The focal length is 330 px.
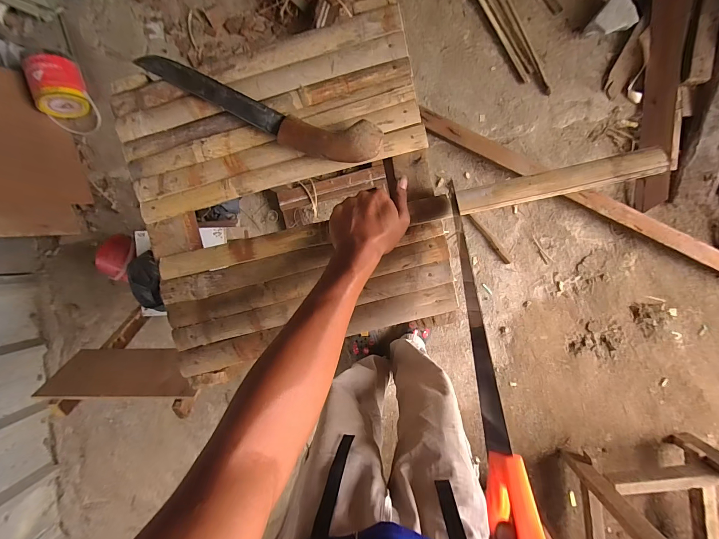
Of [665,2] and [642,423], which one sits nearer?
[665,2]

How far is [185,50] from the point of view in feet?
3.79

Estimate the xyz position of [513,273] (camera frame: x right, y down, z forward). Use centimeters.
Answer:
(56.1, 1.4, 118.2)

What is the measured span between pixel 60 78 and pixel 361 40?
124.2 cm

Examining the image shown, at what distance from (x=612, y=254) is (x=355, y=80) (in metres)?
1.17

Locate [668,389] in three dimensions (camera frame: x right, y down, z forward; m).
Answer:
(1.105, 0.429, 1.163)

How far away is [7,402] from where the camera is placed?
1.13 m

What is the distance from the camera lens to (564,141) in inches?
44.75

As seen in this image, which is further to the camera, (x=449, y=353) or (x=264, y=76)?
(x=449, y=353)

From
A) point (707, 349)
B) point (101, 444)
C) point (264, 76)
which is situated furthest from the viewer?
point (101, 444)

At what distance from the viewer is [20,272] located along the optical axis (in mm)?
1244

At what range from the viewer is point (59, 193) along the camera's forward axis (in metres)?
1.22

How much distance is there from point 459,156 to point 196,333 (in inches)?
40.79

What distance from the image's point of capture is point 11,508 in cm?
112.8

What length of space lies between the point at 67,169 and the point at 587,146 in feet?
6.26

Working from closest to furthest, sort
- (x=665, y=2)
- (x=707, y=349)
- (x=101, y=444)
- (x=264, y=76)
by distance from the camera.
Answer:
(x=264, y=76), (x=665, y=2), (x=707, y=349), (x=101, y=444)

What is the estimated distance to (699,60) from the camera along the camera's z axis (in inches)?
40.12

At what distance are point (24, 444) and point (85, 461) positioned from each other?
0.22m

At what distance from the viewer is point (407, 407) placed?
0.80 m

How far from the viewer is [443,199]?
0.43m

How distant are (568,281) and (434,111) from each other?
0.77m

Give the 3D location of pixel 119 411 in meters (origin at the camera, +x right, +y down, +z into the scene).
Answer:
(-0.932, 0.552, 1.262)
